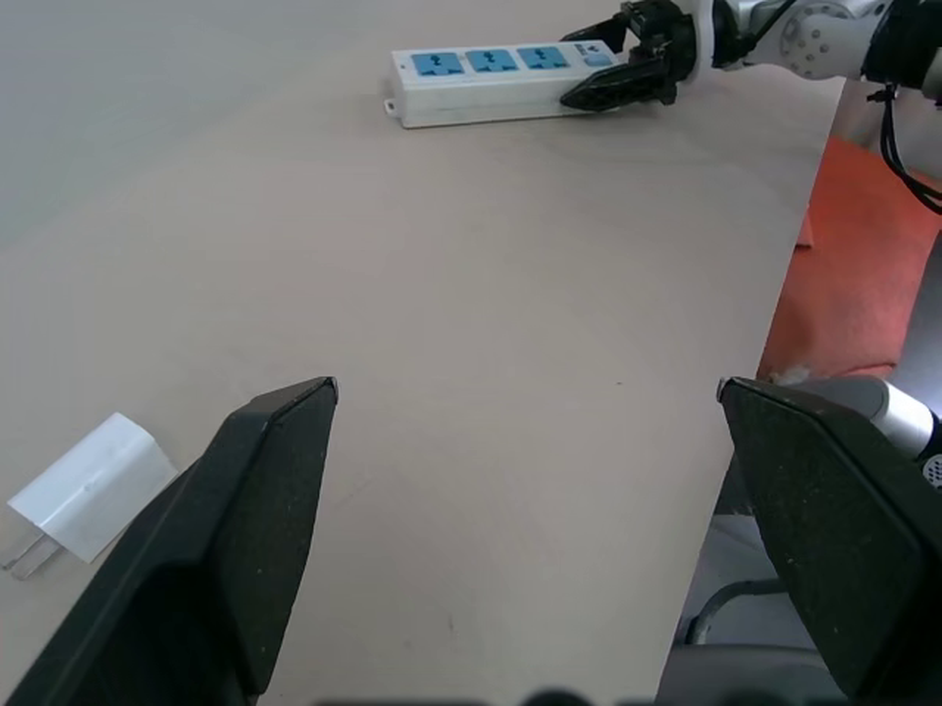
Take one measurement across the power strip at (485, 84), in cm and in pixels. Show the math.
Actual size: about 13.7 cm
Edge pixels: (394, 90), (583, 78)
Size in pixels = sqrt((583 - 394)^2 + (90 - 78)^2) = 189 px
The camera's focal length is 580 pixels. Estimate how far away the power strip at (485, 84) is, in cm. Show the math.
Depth = focal length * actual size / size in pixels = 580 * 13.7 / 189 = 42.0 cm
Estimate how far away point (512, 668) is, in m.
0.215
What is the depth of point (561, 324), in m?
0.315
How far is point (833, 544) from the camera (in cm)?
7.1
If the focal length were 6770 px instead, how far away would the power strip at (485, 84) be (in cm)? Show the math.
Depth = focal length * actual size / size in pixels = 6770 * 13.7 / 189 = 490.7 cm
